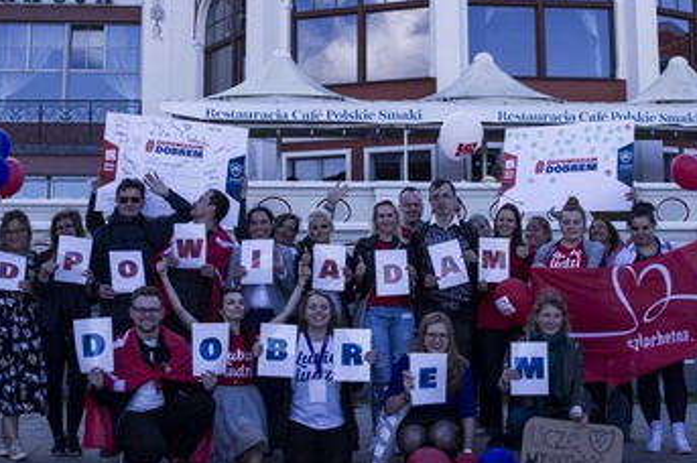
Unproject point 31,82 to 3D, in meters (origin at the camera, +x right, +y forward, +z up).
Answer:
(-8.45, 30.16, 4.00)

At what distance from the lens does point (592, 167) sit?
12.0 meters

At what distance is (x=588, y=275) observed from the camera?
914 centimetres

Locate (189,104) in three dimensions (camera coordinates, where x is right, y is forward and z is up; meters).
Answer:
(-2.44, 17.33, 1.97)

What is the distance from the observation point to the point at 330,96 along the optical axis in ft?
60.1

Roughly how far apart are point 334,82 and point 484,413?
15.1 metres

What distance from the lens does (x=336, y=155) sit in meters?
23.5

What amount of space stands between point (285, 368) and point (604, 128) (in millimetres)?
5481

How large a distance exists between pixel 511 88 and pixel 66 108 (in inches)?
587

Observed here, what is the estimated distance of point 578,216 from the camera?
9.35 metres

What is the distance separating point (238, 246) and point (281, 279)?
43cm

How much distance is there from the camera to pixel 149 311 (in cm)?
796

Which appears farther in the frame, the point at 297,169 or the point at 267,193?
the point at 297,169

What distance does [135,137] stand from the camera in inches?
443

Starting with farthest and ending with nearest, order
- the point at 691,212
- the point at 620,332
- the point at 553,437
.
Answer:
the point at 691,212 → the point at 620,332 → the point at 553,437

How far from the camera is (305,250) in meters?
8.81

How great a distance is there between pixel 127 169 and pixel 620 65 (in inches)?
569

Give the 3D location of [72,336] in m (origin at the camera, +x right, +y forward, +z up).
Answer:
(-2.14, 8.84, -0.81)

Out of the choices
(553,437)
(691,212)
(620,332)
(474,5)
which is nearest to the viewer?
(553,437)

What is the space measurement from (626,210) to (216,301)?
5.25 metres

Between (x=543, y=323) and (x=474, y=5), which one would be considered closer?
(x=543, y=323)

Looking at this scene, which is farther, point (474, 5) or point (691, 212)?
point (474, 5)

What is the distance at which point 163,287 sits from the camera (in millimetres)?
8769
